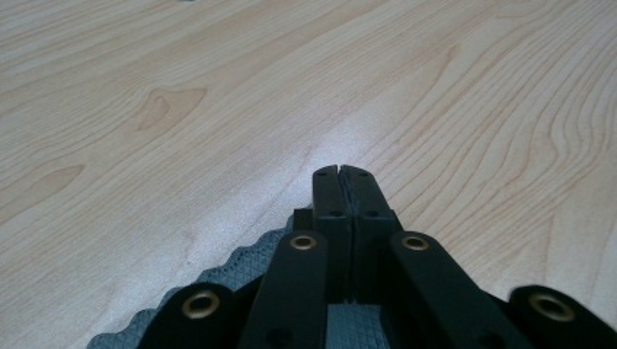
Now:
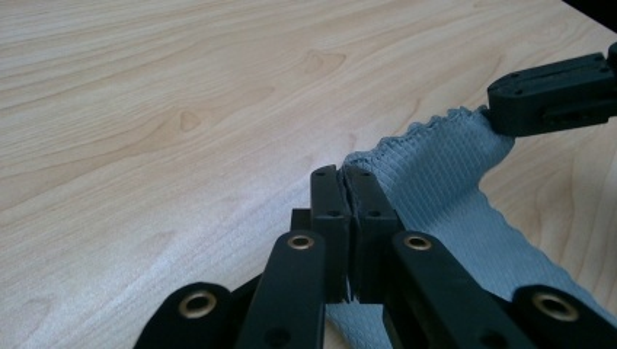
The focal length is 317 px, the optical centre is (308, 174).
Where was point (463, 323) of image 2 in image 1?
on the gripper
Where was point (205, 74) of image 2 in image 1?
out of view
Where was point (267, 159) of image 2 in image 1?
[41, 300]
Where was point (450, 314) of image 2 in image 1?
on the gripper
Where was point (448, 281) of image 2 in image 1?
on the gripper
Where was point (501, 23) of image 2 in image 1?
out of view
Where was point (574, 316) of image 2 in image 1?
on the gripper
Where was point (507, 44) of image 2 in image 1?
[463, 27]
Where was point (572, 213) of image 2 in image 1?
hidden
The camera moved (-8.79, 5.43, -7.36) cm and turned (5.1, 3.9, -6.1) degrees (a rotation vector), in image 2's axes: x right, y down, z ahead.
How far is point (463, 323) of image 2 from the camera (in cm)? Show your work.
Match in image 1: it moves with the camera, so can't triangulate
Estimated depth ~ 4.8 cm
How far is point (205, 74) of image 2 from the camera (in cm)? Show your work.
Match in image 1: out of view, so can't triangulate
Estimated depth ~ 20.5 cm
